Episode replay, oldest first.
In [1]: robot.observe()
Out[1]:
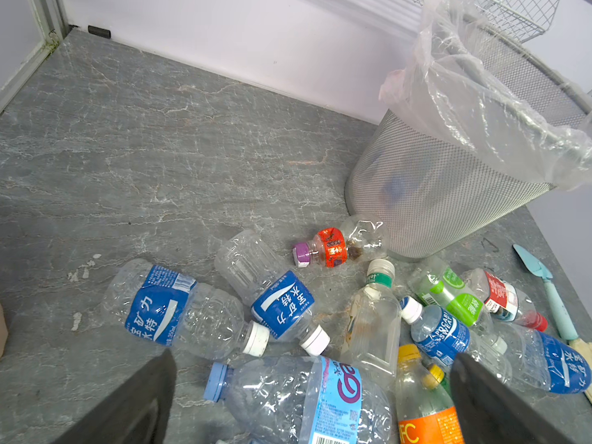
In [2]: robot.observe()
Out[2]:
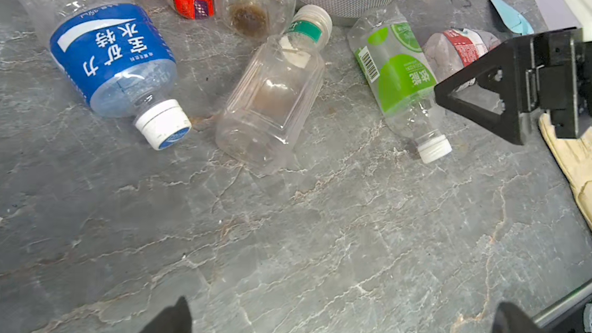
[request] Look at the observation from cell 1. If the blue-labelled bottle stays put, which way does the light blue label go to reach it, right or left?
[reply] Right.
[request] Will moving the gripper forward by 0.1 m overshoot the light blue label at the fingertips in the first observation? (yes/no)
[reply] No.
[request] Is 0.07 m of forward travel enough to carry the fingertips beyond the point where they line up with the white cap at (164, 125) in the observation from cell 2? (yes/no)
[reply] No.
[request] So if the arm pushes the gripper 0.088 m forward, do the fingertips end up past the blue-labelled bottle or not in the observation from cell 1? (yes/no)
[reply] No.
